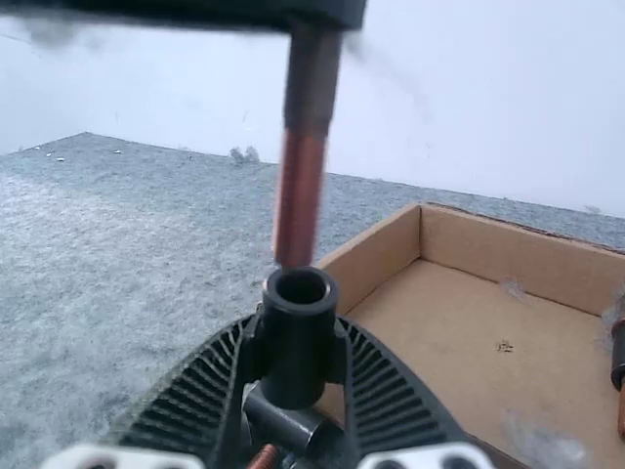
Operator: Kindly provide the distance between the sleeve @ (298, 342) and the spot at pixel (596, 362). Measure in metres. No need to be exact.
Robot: My estimate is 0.18 metres.
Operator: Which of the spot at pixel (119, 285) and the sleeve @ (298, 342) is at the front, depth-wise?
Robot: The sleeve @ (298, 342).
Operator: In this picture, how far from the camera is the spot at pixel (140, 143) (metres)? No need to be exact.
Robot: The camera is 0.59 metres from the spot at pixel (140, 143).
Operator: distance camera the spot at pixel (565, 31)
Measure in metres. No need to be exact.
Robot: The spot at pixel (565, 31) sits about 0.34 metres away.
